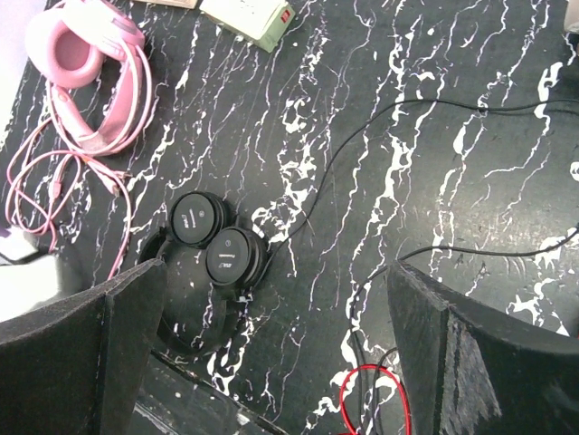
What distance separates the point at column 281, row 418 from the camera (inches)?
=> 16.3 inches
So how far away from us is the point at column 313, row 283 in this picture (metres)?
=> 0.419 metres
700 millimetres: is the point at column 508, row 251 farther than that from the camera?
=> no
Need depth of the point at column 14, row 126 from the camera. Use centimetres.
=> 70.3 centimetres
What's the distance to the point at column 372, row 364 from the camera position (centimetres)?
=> 37.9 centimetres
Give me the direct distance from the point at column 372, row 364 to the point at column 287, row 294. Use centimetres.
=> 11.4 centimetres
